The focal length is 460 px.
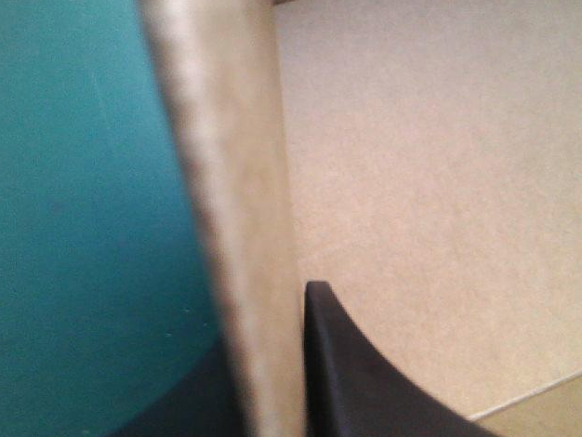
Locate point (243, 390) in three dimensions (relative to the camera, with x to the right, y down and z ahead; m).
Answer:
(-0.007, 0.026, 0.072)

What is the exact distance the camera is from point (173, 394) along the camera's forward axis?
0.072 meters

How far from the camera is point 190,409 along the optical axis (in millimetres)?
67

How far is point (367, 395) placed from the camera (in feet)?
0.231

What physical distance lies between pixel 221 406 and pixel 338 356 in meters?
0.024

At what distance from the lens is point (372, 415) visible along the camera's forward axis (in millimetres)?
65

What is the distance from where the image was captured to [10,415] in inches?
8.26

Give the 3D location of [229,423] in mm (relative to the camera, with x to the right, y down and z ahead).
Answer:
(-8, 27, 63)

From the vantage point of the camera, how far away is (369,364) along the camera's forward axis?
3.15 inches

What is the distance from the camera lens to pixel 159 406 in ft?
0.224

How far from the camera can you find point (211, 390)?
0.072m

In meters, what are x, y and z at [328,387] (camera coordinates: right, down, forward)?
(0.006, 0.026, 0.074)

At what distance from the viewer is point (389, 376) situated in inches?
3.00
